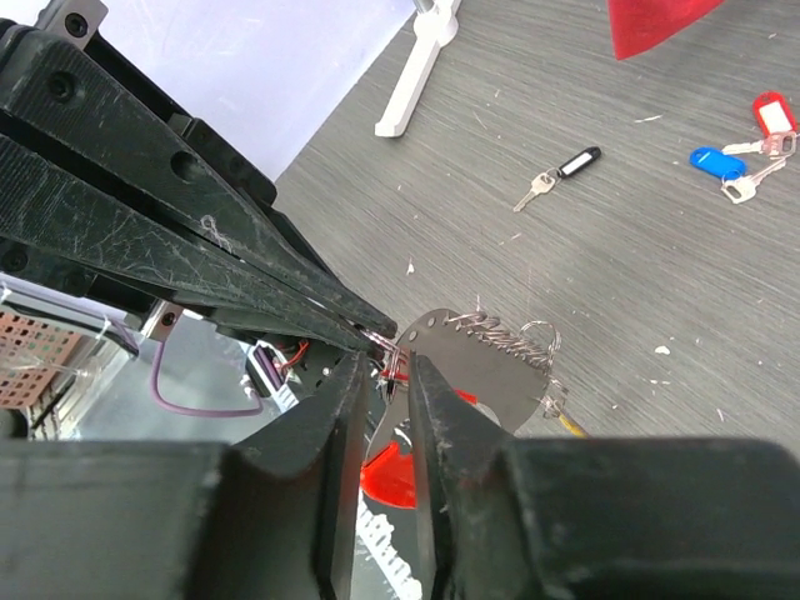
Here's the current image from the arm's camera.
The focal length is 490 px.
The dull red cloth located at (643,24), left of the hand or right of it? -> right
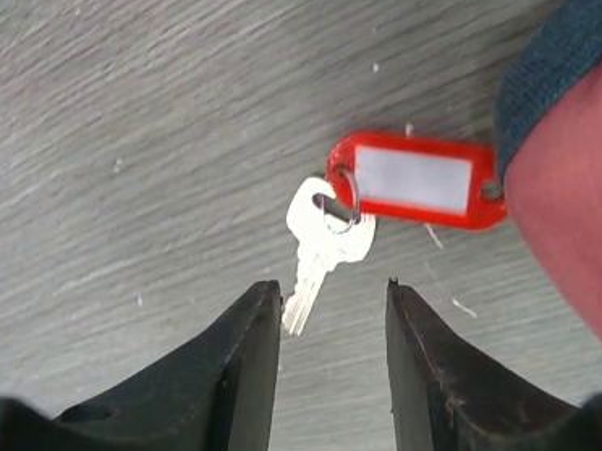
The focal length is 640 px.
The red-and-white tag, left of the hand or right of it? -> right
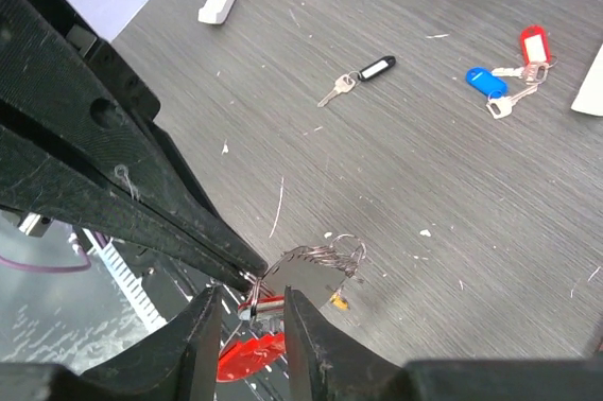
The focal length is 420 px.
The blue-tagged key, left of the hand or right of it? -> right
